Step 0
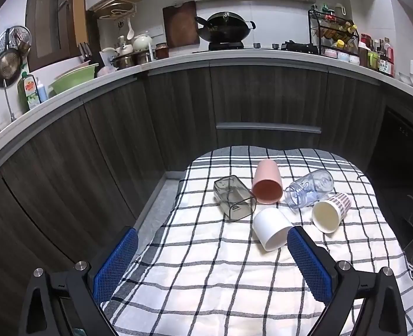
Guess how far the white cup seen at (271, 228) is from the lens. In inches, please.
11.0

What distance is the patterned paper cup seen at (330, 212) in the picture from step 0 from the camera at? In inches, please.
11.3

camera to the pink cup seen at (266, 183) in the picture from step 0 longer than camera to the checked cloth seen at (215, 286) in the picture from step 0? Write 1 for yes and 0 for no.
1

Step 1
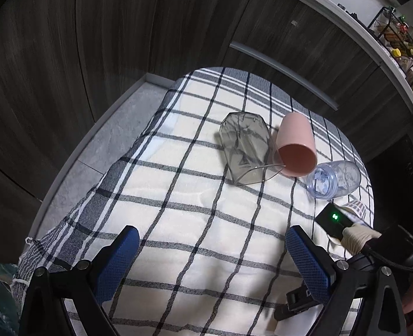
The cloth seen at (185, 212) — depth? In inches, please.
8.2

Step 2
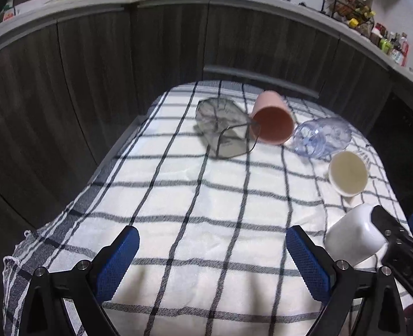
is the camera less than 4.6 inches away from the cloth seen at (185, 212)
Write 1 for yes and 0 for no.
0

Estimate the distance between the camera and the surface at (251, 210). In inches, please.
7.9

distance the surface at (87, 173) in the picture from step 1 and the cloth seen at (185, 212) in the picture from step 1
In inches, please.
24.7

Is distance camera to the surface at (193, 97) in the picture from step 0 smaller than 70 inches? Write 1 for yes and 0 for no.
1

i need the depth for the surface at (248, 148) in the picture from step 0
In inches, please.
23.9

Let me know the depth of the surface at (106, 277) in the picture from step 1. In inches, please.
2.4

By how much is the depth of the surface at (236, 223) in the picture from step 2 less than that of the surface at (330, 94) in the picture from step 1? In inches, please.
17.2

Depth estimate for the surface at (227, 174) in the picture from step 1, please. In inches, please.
9.9

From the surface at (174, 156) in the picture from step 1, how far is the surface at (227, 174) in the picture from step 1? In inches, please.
3.1

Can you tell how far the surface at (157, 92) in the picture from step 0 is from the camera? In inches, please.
35.5

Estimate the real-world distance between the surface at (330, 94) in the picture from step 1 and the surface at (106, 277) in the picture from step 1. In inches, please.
36.2

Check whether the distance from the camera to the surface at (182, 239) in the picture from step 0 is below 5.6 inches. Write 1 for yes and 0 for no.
0

